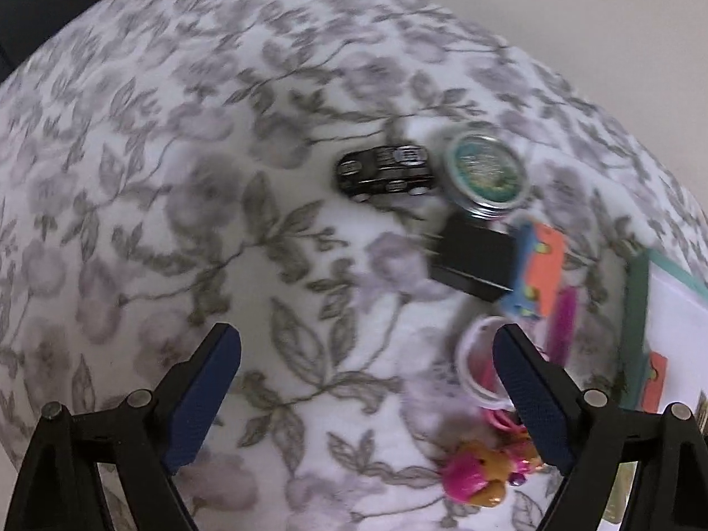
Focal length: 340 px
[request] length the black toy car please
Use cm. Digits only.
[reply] 6.6
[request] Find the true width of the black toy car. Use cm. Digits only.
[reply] 3.3
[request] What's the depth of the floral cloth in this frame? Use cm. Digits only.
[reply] 22.6
